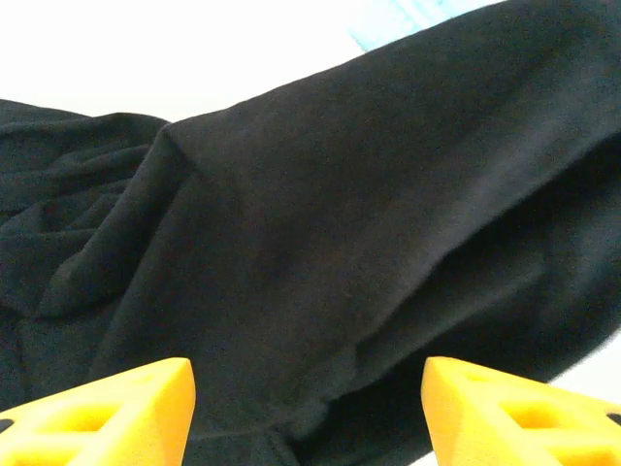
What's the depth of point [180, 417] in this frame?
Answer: 9 centimeters
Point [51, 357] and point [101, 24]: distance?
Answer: 30 centimeters
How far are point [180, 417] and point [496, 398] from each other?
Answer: 7 centimeters
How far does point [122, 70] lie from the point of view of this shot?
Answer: 34 centimeters
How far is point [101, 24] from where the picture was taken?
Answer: 35 centimeters
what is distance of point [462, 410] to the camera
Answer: 7 centimeters
